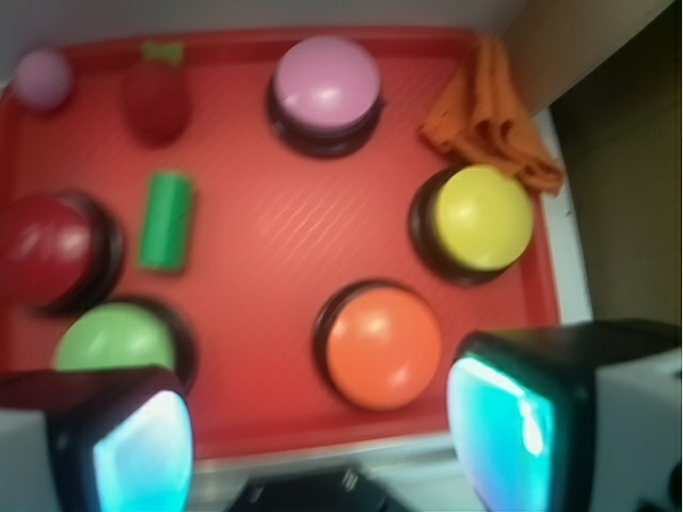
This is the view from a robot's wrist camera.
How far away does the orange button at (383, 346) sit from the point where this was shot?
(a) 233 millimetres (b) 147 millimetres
(a) 233 millimetres
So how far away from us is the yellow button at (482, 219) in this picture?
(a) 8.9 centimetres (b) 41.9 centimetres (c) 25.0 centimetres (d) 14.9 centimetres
(c) 25.0 centimetres
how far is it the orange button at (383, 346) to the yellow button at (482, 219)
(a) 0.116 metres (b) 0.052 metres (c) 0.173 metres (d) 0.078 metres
(a) 0.116 metres
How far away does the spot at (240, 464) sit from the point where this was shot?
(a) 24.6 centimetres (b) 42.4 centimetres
(a) 24.6 centimetres
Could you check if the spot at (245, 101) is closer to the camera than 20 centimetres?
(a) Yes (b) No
(b) No
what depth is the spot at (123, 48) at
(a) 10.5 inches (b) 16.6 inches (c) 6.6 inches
(a) 10.5 inches
